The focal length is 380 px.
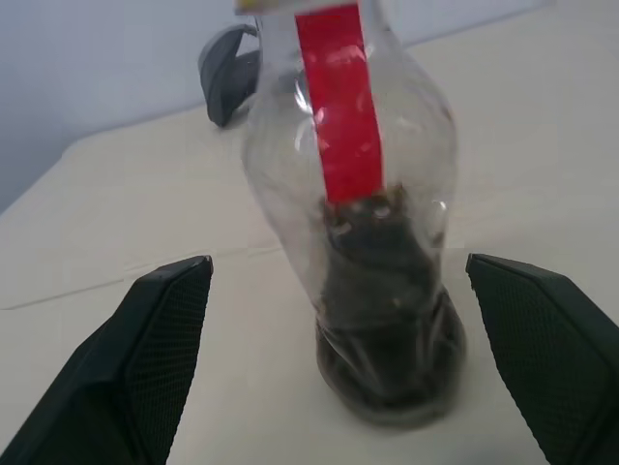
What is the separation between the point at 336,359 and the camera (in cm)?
12.7

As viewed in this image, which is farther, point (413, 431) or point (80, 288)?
point (80, 288)

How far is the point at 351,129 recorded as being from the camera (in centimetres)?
7.5

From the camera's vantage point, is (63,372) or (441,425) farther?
(441,425)

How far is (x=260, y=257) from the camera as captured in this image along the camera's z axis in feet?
0.719

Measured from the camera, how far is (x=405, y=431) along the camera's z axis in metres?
0.129

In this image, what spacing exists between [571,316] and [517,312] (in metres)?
0.014

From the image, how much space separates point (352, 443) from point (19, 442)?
106 millimetres

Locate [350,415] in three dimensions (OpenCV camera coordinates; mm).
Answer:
(14, 66, 138)

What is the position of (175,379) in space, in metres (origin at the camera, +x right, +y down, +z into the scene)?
(-0.026, 0.028, 0.073)

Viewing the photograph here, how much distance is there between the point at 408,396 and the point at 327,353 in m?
0.029

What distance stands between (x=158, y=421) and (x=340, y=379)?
7.3 cm

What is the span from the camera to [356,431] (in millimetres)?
133

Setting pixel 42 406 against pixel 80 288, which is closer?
pixel 42 406

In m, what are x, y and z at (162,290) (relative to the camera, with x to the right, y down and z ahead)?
(-0.029, 0.011, 0.073)

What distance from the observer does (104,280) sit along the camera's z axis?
0.247 meters

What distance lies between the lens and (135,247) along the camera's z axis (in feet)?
0.884

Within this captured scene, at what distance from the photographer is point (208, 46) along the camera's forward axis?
1.502 feet

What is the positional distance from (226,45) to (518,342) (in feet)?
1.396

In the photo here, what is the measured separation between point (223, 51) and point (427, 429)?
1.336 ft

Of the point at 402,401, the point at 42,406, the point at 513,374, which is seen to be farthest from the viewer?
the point at 402,401

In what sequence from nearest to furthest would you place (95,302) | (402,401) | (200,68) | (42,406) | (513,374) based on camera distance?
(42,406) < (513,374) < (402,401) < (95,302) < (200,68)

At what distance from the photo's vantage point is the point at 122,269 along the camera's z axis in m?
0.251
